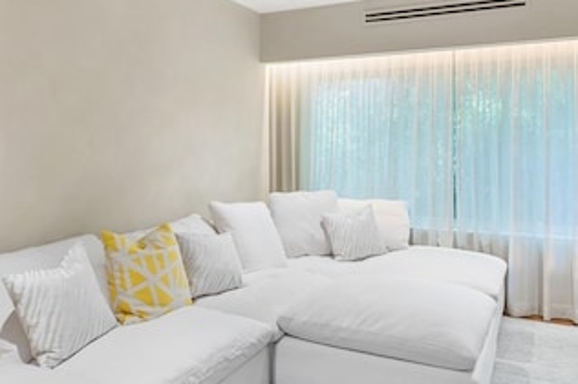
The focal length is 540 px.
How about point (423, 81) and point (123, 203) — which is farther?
point (423, 81)

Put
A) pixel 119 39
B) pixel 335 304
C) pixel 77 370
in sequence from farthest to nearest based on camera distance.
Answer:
1. pixel 119 39
2. pixel 335 304
3. pixel 77 370

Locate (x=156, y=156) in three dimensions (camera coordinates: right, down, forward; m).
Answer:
(-0.95, -0.26, 3.87)

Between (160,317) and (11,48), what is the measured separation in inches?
62.6

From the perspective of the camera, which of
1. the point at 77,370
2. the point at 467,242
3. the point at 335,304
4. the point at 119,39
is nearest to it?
the point at 77,370

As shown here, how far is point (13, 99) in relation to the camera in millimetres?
2828

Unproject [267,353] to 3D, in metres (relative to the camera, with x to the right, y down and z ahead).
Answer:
(-0.11, 0.86, 2.94)

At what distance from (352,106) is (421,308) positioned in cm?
265

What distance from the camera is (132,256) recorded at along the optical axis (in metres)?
2.80

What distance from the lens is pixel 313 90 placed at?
5.16m

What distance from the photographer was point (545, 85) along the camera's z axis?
421cm

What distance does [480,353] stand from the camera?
2.57 metres

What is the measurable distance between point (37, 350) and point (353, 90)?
3.59 meters

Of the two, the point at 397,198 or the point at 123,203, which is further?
the point at 397,198

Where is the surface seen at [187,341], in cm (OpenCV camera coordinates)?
(-45, 65, 242)

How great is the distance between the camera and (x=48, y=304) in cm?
225

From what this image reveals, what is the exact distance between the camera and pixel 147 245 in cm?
291

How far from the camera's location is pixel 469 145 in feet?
14.9

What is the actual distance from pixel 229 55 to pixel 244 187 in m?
1.18

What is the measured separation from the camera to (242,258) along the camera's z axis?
12.6ft

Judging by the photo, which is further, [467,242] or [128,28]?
[467,242]

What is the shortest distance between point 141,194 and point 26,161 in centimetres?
93

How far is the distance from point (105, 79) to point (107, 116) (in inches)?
9.0
